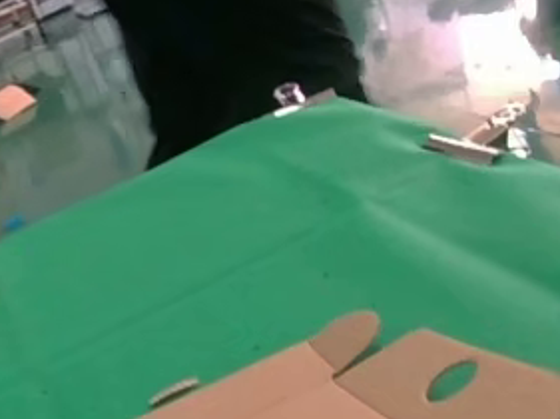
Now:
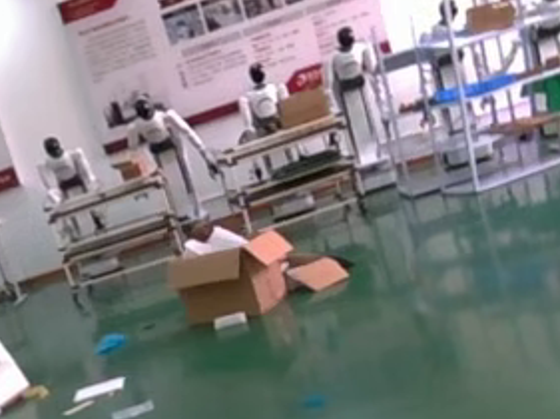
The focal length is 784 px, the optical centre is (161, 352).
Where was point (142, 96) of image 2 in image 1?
out of view
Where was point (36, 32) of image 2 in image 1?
out of view
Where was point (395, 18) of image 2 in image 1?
out of view
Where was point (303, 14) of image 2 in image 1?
out of view
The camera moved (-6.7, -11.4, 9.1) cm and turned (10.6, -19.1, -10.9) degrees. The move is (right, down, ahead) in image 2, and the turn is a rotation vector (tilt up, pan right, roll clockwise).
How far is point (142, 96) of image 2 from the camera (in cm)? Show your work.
Same point in image 1: out of view, so can't triangulate
Depth by eye ≈ 695.0 cm
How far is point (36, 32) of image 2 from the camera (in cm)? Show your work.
Same point in image 1: out of view, so can't triangulate
Depth by eye ≈ 688.2 cm
